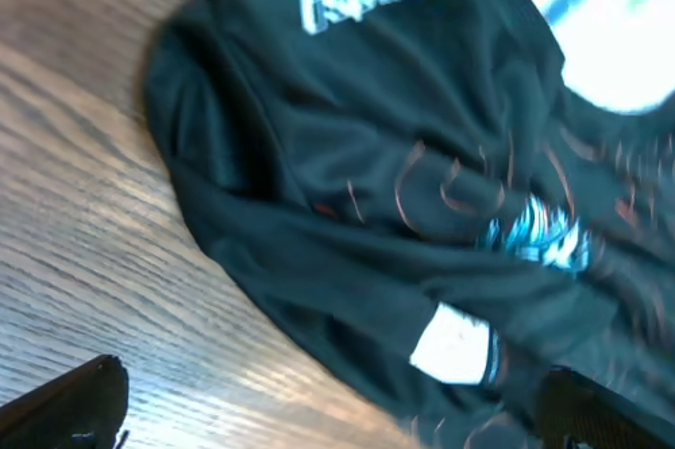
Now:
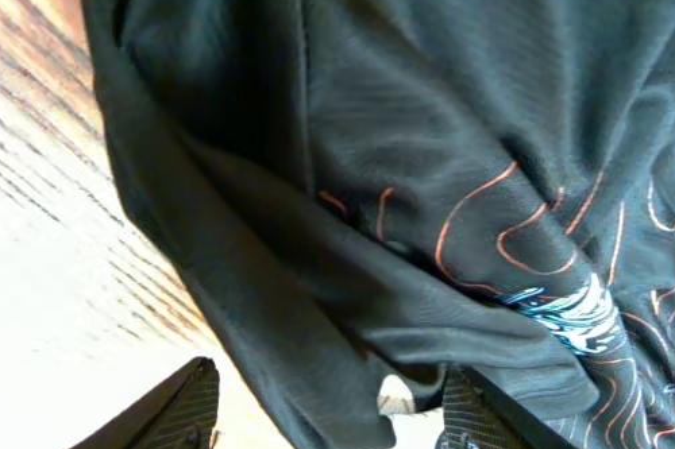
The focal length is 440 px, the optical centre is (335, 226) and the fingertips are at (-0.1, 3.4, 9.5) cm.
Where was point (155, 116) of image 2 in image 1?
[212, 193]
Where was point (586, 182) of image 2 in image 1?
[499, 142]
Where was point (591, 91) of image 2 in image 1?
[463, 85]
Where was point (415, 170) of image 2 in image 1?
[360, 171]
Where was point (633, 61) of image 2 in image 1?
[476, 60]
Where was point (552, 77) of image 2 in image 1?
[431, 87]
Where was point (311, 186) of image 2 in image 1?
[305, 204]
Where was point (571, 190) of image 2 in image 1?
[490, 150]
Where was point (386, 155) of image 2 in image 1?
[337, 168]
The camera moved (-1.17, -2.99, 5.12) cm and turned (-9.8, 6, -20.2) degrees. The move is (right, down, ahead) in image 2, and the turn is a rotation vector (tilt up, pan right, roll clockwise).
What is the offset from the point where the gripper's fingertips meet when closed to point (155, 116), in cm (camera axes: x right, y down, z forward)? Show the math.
In image 1: (212, 193)
Lens distortion: small
Without the rotation = (212, 193) rotated by (9.8, -6, 20.2) degrees = (190, 62)
Disparity in y = 62 - 116 = -54 px
Pixels from centre = 62 - 226 = -164 px
Depth = (focal length * move down - pixels from centre * move ahead) / disparity = (440 * (-2.99) - (-164) * 5.12) / (-54) = (-1315.6 - (-839.68)) / (-54) = -475.92 / (-54) = 8.8 cm
Right of the camera = (x - centre x) * depth / focal length = (155 - 335) * 8.8 / 440 = -3.6 cm
Down from the camera = (y - centre y) * depth / focal length = (116 - 226) * 8.8 / 440 = -2.2 cm
From the fingertips = (right, down, depth) - fingertips = (-3.6, -2.2, 8.8) - (-0.1, 3.4, 9.5) = (-3.5, -5.6, -0.7) cm
Would closing now pinch that exact spot? no
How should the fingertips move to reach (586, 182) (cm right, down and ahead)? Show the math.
In image 1: (499, 142)
Lens distortion: small
Without the rotation = (499, 142) rotated by (9.8, -6, 20.2) degrees = (486, 122)
Disparity in x = 486 - 586 = -100 px
Pixels from centre = 486 - 335 = 151 px
Depth = (focal length * move right - pixels from centre * move ahead) / disparity = (440 * (-1.17) - 151 * 5.12) / (-100) = (-514.8 - 773.12) / (-100) = -1287.92 / (-100) = 12.9 cm
Right of the camera = (x - centre x) * depth / focal length = (586 - 335) * 12.9 / 440 = 7.4 cm
Down from the camera = (y - centre y) * depth / focal length = (182 - 226) * 12.9 / 440 = -1.3 cm
From the fingertips = (right, down, depth) - fingertips = (7.4, -1.3, 12.9) - (-0.1, 3.4, 9.5) = (7.5, -4.7, 3.4) cm
Would closing now pinch that exact spot? no
